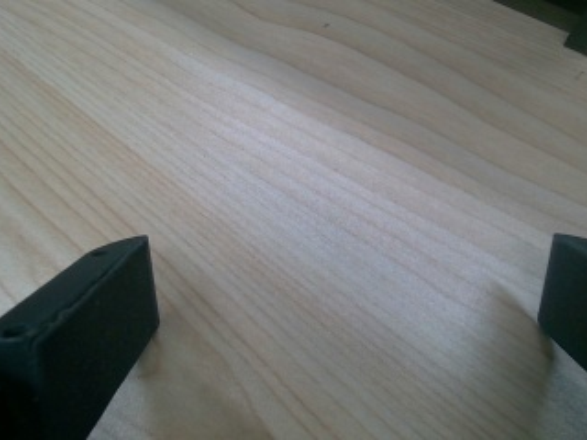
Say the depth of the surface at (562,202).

Around 11.6 centimetres

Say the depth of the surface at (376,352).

Around 9.7 centimetres

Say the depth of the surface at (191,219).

Around 11.5 centimetres

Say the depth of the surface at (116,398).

Around 9.3 centimetres

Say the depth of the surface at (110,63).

Around 14.4 centimetres

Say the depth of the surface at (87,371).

Around 6.3 centimetres

